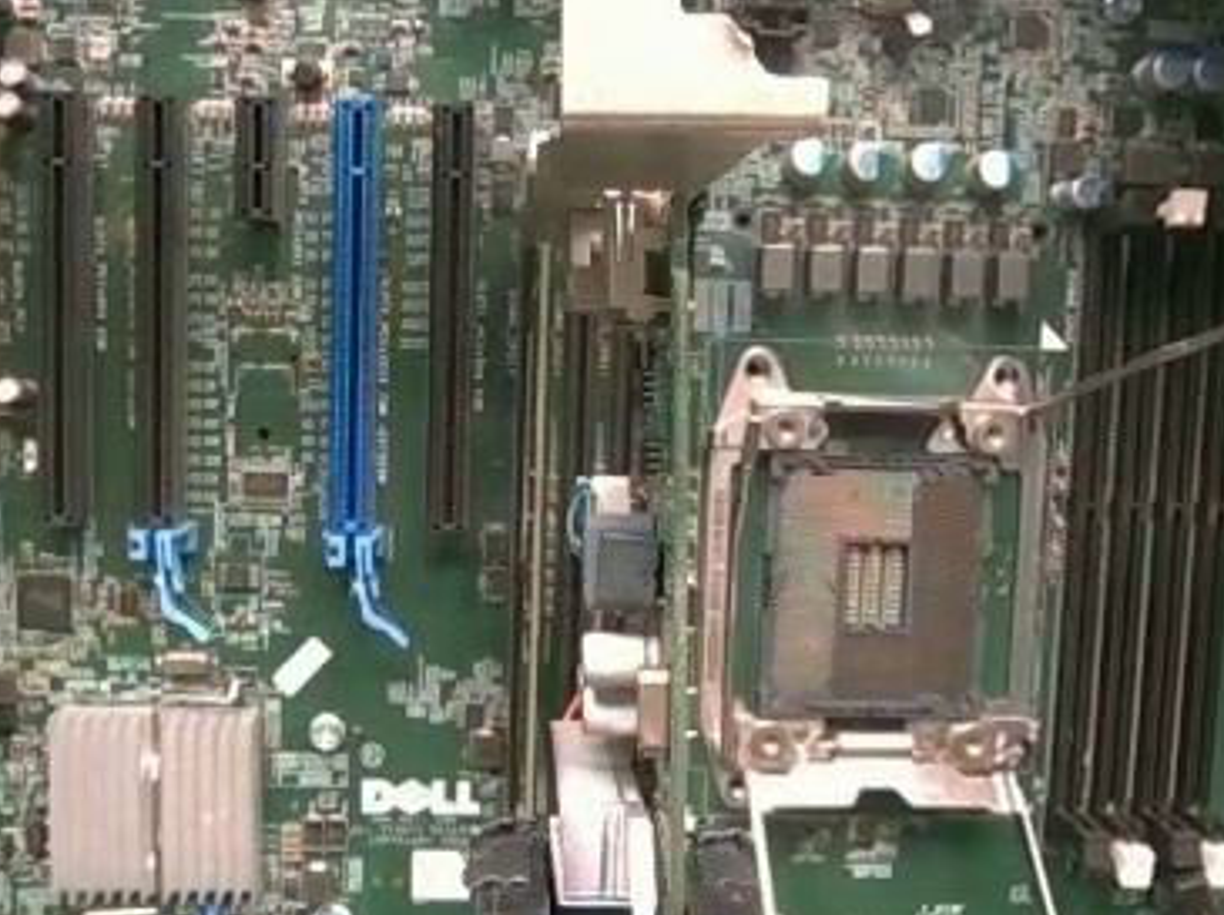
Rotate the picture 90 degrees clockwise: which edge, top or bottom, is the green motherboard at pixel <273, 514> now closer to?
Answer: top
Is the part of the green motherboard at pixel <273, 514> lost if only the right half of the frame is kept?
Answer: yes
